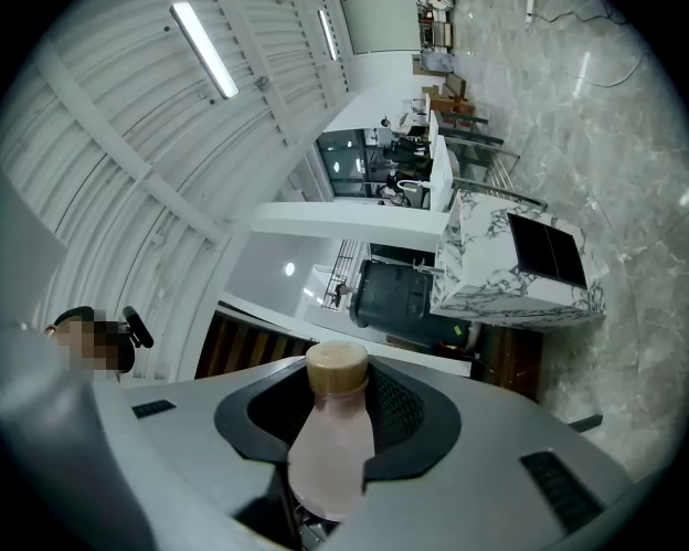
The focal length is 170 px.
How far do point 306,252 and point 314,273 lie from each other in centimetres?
78.7

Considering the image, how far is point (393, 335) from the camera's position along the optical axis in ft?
4.31

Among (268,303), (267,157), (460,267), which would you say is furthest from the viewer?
(268,303)

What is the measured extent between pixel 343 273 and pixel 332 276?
449mm

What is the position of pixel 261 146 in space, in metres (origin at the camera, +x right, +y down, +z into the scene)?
(-1.139, -1.772, 1.826)

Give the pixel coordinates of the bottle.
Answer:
[331, 432]

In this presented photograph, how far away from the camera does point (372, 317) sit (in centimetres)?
125.0

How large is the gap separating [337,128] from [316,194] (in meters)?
2.77

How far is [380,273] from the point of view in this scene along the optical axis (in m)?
1.37

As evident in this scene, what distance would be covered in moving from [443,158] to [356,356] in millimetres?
1502

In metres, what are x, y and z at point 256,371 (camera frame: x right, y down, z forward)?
(-0.045, 0.049, 0.074)

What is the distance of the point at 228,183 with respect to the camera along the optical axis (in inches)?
61.99

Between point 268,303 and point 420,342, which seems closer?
point 420,342

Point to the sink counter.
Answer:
(512, 283)

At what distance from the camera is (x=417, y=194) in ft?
7.19

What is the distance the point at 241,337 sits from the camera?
1.79 meters

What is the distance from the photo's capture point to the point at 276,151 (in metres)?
2.11

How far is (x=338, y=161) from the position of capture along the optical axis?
19.670ft

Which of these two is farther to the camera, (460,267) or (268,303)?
(268,303)
